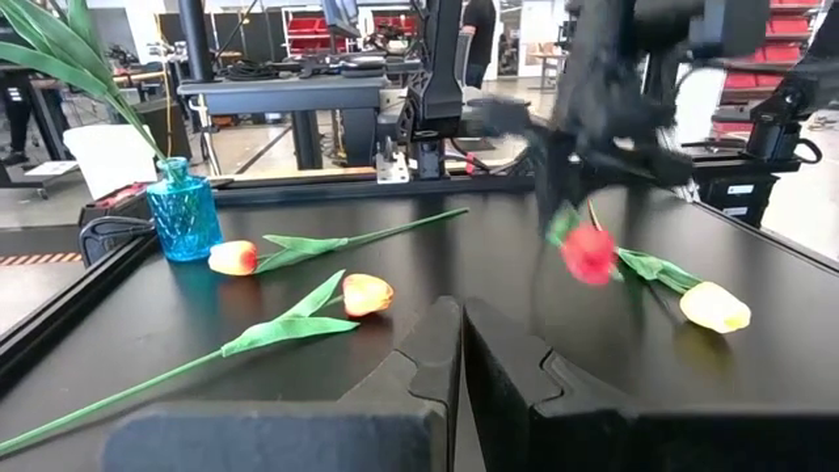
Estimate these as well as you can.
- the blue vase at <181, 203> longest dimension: 111 mm
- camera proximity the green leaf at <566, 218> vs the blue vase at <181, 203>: the green leaf
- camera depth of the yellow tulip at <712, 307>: 323 mm
